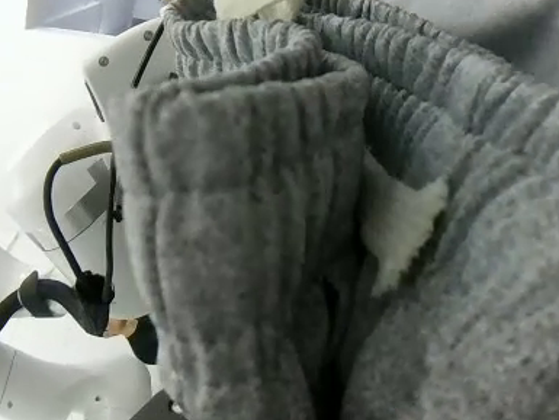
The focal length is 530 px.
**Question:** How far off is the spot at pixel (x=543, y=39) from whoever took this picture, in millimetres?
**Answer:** 171 millimetres

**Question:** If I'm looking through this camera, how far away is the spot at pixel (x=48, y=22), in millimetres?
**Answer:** 3929 millimetres

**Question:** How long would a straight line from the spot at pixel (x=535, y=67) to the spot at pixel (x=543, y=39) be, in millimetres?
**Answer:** 11 millimetres

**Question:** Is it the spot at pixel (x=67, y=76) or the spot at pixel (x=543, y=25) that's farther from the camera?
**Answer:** the spot at pixel (x=67, y=76)

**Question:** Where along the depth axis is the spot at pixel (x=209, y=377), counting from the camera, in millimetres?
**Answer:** 74 millimetres

